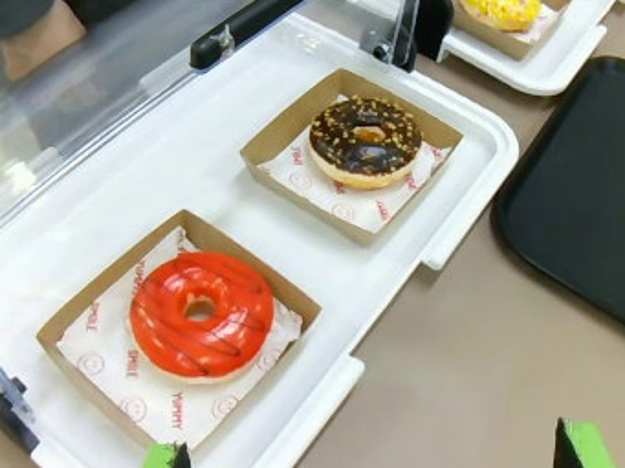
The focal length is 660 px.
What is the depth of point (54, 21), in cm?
59.5
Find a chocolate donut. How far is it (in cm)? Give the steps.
Location: (363, 138)
Edges: (310, 143), (420, 143)
Size in the image = 420 - 310 = 110 px
Physical size ~ 9.2 cm
Distance = focal length * physical size / size in the image = 660 * 9.2 / 110 = 55.2 cm
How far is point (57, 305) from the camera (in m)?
0.450
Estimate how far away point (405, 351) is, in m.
0.471
